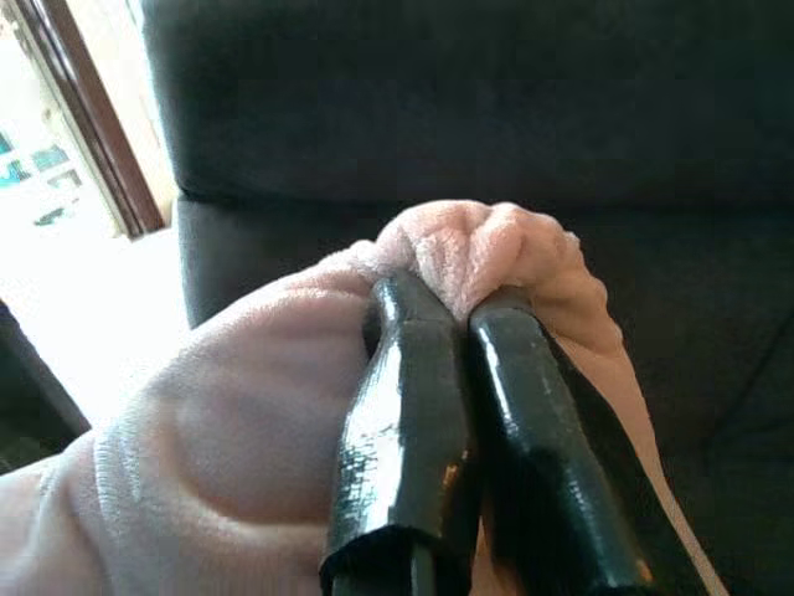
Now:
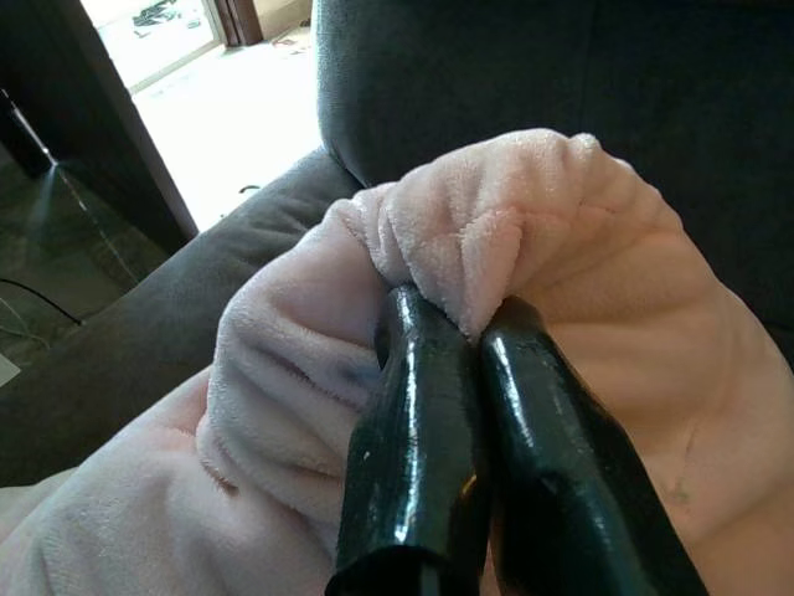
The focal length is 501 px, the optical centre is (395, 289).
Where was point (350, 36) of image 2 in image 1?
[204, 251]
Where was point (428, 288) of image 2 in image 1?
moved
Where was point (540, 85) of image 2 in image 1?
hidden
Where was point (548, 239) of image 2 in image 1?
moved
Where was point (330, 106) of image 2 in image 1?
[196, 308]
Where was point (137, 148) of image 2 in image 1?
[19, 357]
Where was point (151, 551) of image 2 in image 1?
out of view
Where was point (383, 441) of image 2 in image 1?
on the gripper
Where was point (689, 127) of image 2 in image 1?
hidden
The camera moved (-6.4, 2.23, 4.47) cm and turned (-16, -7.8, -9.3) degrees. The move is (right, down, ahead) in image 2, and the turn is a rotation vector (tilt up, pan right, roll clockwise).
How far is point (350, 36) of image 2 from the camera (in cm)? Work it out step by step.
Same point in image 1: (204, 251)
Lens distortion: small
Corrected for the turn = (204, 251) rotated by (16, 7.8, 9.3) degrees = (289, 82)
Parallax in x = 289 − 350 = -61 px
Pixels from centre = 289 − 395 = -106 px
Depth = (focal length × move right − pixels from centre × move ahead) ÷ parallax = (501 × (-6.4) − (-106) × 4.47) ÷ (-61) = (-3206.4 − (-473.82)) ÷ (-61) = -2732.58 ÷ (-61) = 44.8 cm
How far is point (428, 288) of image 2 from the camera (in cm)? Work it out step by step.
Same point in image 1: it moved, so can't triangulate
Depth ≈ 8.6 cm
